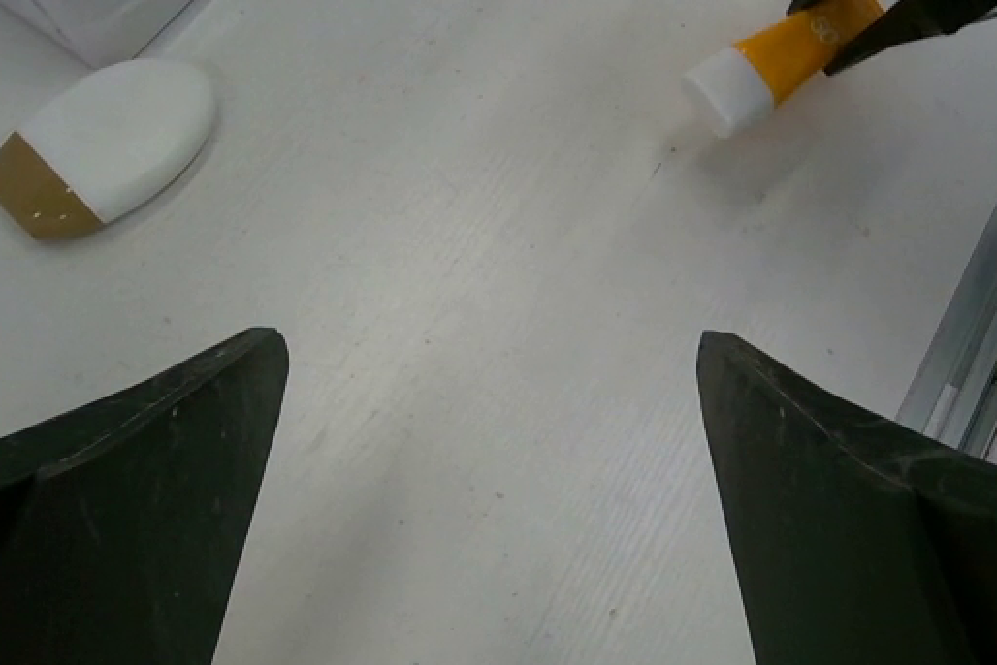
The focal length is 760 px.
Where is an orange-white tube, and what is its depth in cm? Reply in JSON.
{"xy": [743, 82], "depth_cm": 32.9}
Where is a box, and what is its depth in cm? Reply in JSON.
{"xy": [105, 4], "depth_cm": 31.5}
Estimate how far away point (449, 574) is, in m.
0.306
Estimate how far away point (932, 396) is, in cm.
35.5
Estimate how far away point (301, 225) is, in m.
0.341
